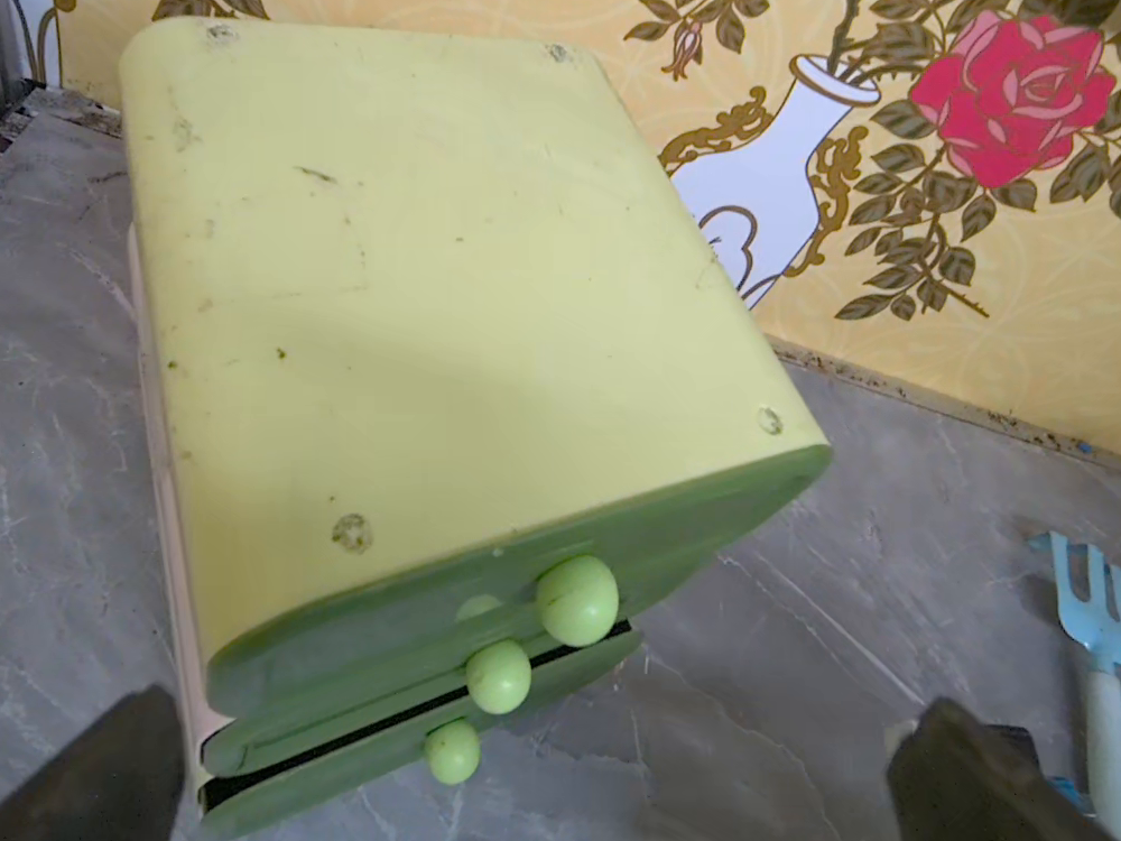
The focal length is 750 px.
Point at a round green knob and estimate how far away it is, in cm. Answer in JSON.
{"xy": [581, 582], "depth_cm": 21.2}
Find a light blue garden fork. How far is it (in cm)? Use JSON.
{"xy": [1096, 620], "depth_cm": 51.0}
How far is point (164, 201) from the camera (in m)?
0.21
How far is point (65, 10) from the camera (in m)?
0.50
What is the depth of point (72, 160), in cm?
49.4
